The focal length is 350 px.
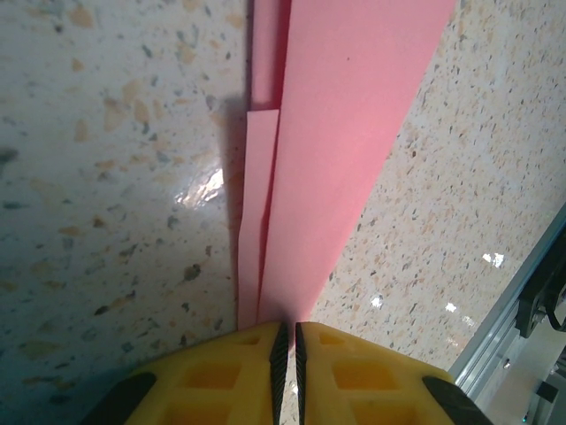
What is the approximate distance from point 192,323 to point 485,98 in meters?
0.129

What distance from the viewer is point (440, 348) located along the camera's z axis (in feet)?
0.620

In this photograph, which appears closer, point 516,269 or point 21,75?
point 21,75

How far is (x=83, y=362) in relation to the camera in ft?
0.199

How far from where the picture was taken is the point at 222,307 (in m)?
0.077

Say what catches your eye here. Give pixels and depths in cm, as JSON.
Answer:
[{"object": "paper plane", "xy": [345, 133], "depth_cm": 8.0}, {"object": "aluminium rail", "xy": [513, 310], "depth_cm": 28.3}]

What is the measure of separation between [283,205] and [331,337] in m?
0.032

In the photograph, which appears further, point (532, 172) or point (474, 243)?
point (532, 172)

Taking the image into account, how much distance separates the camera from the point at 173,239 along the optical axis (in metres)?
0.064

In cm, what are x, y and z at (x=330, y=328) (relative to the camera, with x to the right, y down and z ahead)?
(1.1, 2.8, 8.3)

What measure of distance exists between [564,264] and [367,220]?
0.301 meters

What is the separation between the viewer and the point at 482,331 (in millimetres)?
239

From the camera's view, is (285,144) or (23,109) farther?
(285,144)

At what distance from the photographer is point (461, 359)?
0.226 meters

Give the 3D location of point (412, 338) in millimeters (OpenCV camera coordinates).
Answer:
(60, 58, 157)

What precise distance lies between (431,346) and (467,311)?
1.54 inches

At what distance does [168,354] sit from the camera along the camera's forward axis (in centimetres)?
7.1

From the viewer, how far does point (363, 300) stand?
11.7cm
